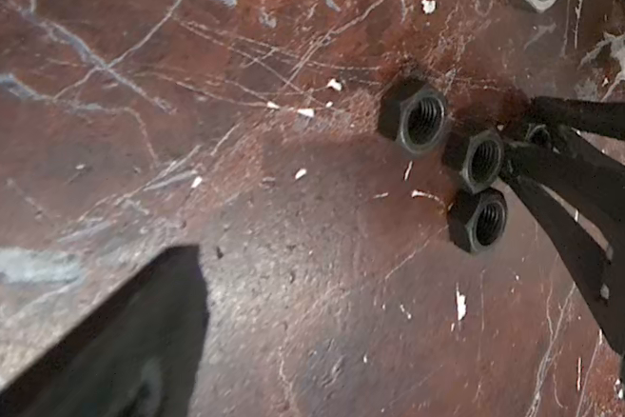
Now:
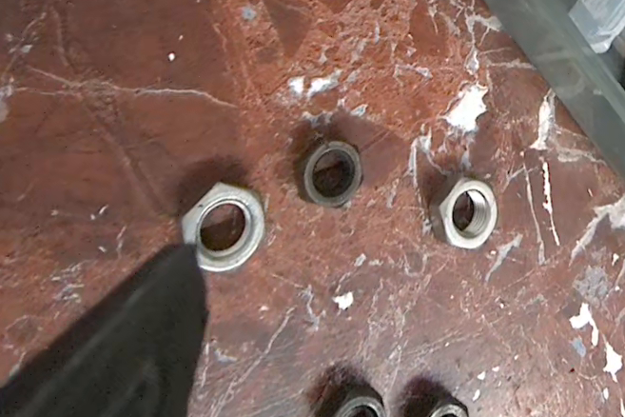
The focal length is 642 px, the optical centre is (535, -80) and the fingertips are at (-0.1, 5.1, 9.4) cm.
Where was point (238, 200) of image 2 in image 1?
out of view
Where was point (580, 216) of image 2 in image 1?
[594, 33]
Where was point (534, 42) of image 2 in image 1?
out of view
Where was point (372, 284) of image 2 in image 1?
[450, 3]
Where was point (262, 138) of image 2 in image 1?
out of view
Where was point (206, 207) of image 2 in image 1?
out of view
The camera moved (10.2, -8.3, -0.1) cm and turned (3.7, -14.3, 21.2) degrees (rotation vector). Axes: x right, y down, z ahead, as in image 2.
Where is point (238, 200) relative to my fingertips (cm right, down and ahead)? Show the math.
Same point in image 1: out of view, so can't triangulate
Depth by eye ~ 20.8 cm
Right of the camera ~ -9.6 cm
Down from the camera ~ 8.5 cm
From the fingertips = (right, down, depth) - fingertips = (-9.6, 8.5, 20.8) - (-0.1, 5.1, 9.4) = (-9.5, 3.4, 11.4) cm
Would the fingertips close on that exact spot? no
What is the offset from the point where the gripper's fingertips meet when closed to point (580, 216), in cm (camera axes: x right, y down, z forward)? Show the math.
Same point in image 1: (594, 33)
Lens distortion: small
Corrected for the turn = (594, 33) rotated by (-3.7, 14.3, -21.2) degrees = (810, 22)
Parallax in x = 810 - 580 = 230 px
Pixels from centre = 810 - 535 = 275 px
Depth = (focal length * move right - pixels from centre * move ahead) / parallax = (642 * 10.2 - 275 * (-0.1)) / 230 = (6548.4 - (-27.5)) / 230 = 6575.9 / 230 = 28.6 cm
Right of the camera ~ 2.0 cm
Down from the camera ~ 12.3 cm
From the fingertips = (right, down, depth) - fingertips = (2.0, 12.3, 28.6) - (-0.1, 5.1, 9.4) = (2.1, 7.2, 19.2) cm
Would the fingertips close on that exact spot? no
